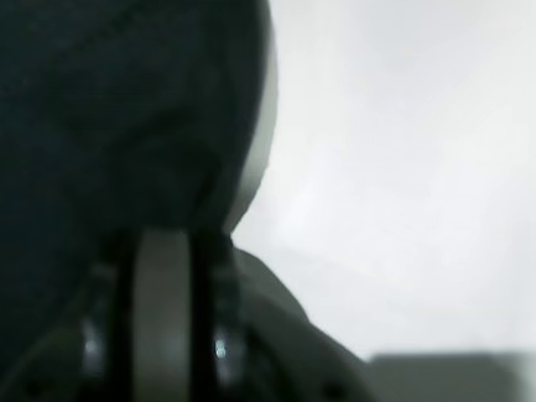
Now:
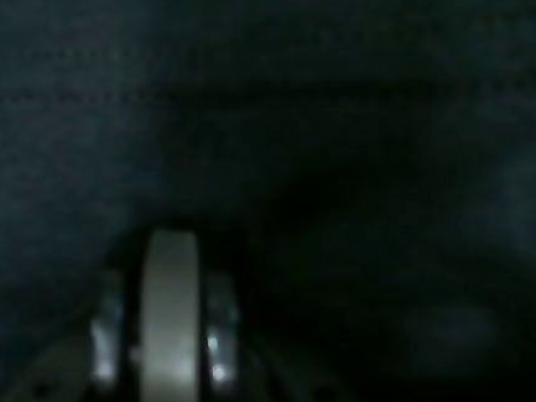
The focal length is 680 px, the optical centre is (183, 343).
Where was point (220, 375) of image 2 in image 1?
moved
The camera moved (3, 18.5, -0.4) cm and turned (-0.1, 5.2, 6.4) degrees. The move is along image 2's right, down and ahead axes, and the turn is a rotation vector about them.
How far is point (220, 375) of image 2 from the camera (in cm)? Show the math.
Match in image 1: it moved, so can't triangulate
Estimated depth ≈ 9.6 cm
